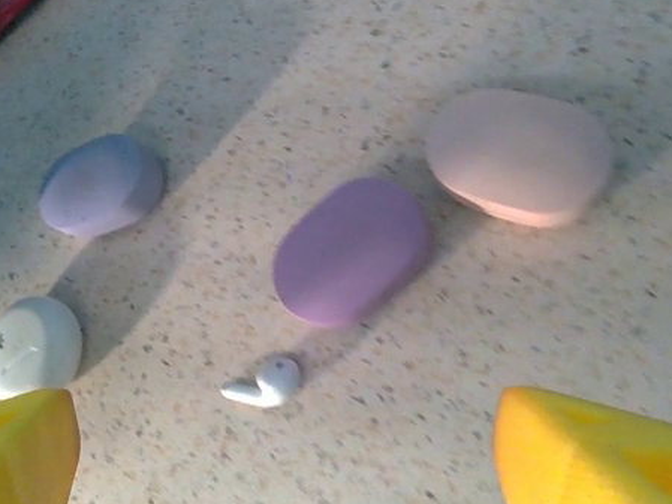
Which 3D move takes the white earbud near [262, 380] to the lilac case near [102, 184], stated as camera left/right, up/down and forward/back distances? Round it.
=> 7 cm to the left; 7 cm up; 4 cm forward
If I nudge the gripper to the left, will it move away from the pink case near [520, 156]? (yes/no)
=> yes
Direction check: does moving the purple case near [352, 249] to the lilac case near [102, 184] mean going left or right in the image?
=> left
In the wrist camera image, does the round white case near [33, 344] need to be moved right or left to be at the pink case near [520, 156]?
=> right
